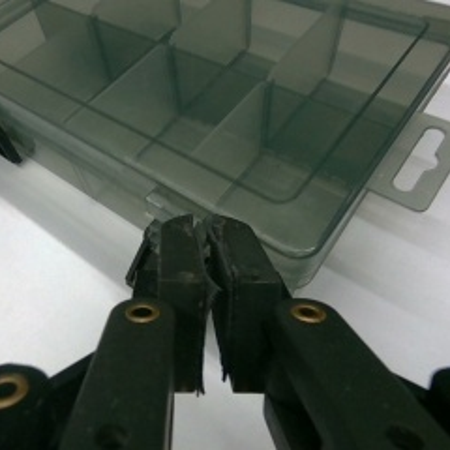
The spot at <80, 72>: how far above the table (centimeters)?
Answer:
Its height is 1.9 cm.
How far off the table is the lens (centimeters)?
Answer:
The camera is at 14.4 cm.
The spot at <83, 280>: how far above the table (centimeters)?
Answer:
It's 0.0 cm up.
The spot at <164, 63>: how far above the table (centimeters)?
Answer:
Its height is 3.5 cm.
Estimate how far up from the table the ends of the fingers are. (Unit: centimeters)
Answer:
I'd estimate 4.6 cm.
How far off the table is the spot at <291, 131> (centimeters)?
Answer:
It's 2.2 cm up.
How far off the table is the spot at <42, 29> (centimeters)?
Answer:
Its height is 2.3 cm.
